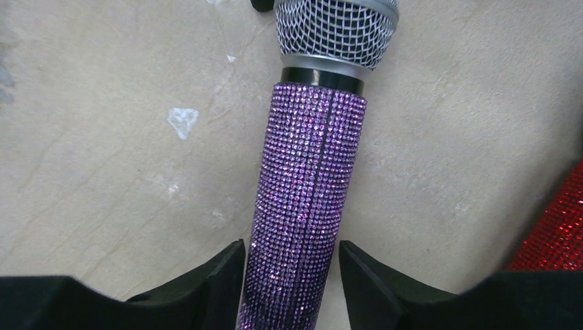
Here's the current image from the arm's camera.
Q: Check the distance from my fingertips to the glittery purple microphone at pixel (x=335, y=34).
[a] 16.7 centimeters
[b] 5.4 centimeters
[c] 9.5 centimeters
A: [c] 9.5 centimeters
Q: Check the distance from my fingertips to the glittery red microphone at pixel (x=551, y=250).
[a] 5.2 centimeters
[b] 11.4 centimeters
A: [b] 11.4 centimeters
